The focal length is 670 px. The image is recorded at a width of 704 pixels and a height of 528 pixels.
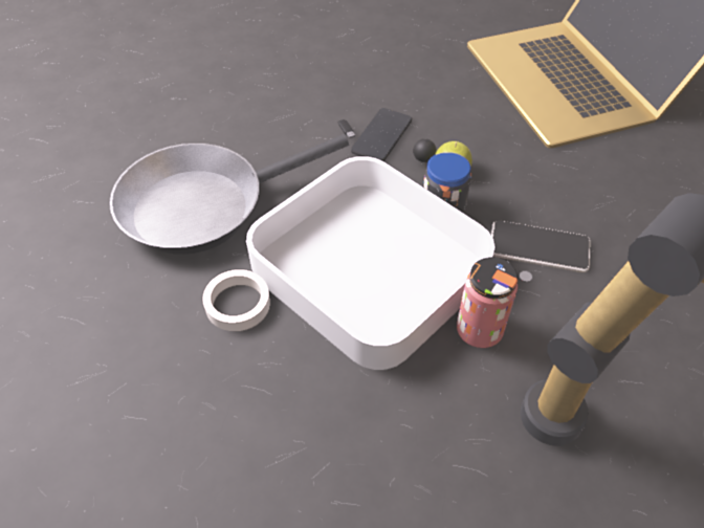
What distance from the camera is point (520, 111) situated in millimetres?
1305

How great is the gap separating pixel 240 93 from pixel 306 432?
0.742 m

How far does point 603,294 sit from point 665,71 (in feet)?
2.603

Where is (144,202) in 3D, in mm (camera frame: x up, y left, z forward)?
(104, 354, 1157)

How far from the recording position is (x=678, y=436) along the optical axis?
886 mm

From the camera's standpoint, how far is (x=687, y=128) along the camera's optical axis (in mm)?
1282

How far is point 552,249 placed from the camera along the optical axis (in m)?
1.081

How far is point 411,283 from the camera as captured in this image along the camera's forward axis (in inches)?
41.19

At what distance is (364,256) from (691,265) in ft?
1.945

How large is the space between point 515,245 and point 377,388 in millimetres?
342

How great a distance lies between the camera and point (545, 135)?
1.251m

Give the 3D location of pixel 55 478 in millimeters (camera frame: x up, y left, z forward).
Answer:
(-270, 374, 860)

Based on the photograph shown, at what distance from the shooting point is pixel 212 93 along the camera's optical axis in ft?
4.434

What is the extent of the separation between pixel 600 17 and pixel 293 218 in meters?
0.819

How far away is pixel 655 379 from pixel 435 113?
25.44 inches

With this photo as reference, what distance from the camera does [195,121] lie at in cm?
129.9

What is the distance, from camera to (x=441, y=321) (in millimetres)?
987

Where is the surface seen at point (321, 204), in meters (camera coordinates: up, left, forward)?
(0.100, 0.052, 1.144)
